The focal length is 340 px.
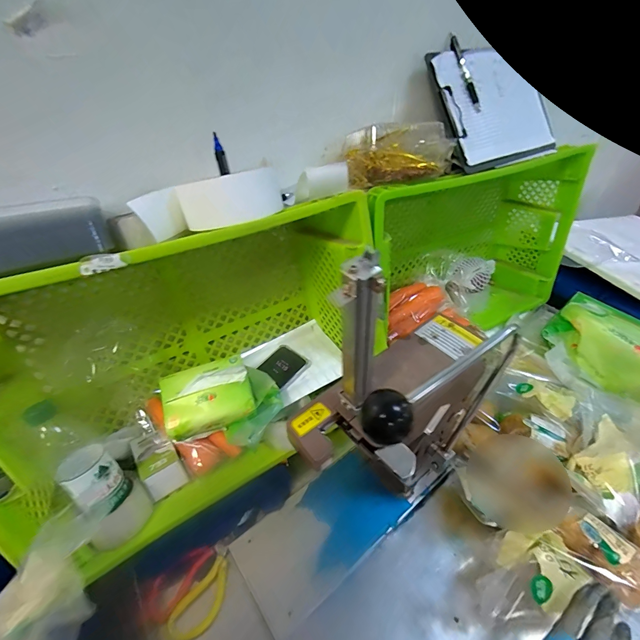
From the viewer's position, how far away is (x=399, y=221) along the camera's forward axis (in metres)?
0.756

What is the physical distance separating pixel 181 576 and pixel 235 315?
409mm

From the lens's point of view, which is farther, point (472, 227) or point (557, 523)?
point (472, 227)

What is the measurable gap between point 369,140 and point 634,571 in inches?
27.14

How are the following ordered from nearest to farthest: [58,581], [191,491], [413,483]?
[58,581] → [191,491] → [413,483]

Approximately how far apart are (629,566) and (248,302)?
685 mm

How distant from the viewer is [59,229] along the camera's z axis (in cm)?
38.5

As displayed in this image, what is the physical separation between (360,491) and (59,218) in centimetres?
57.5

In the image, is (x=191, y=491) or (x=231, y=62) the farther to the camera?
(x=191, y=491)

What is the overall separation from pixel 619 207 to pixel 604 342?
74.9 centimetres

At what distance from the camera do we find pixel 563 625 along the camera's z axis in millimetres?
367

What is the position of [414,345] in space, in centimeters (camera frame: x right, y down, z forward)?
(12.2, 3.3, 43.9)

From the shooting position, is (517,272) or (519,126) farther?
(517,272)

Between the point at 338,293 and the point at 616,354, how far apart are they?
71.6 cm

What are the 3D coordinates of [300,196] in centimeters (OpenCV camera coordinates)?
(-2.9, -18.9, 51.4)

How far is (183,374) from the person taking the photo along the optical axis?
528 mm

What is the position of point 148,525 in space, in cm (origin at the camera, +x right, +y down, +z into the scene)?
(-24.5, 29.4, 48.3)

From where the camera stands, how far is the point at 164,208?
0.448 metres

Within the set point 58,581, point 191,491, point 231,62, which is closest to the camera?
point 58,581

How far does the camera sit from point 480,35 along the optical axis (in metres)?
0.577

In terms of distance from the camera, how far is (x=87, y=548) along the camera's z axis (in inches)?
17.87

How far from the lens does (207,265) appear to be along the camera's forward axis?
594 millimetres

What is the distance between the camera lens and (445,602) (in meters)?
0.474
